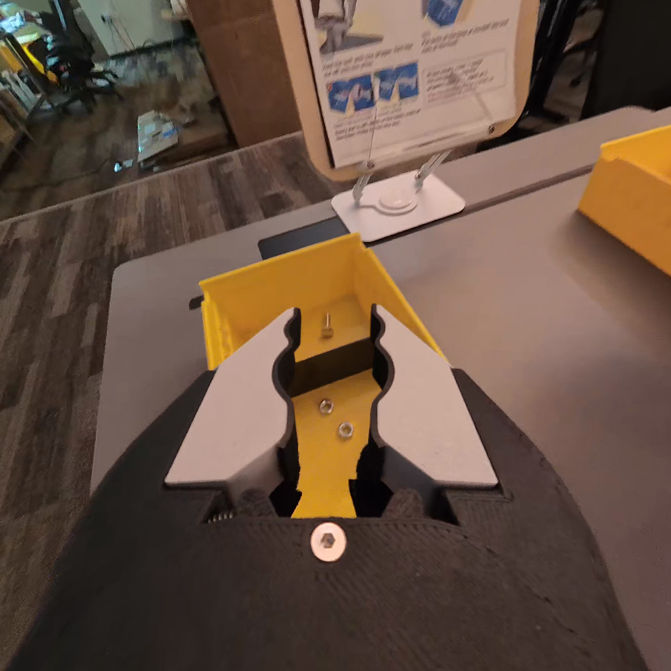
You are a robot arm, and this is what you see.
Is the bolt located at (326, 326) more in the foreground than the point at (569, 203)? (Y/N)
Y
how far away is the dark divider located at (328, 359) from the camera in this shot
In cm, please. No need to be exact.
around 33 cm
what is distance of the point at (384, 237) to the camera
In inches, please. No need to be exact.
around 21 in
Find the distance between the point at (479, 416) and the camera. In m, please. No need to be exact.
around 0.08 m
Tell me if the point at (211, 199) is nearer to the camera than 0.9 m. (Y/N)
N
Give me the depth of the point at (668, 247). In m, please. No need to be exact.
around 0.40 m
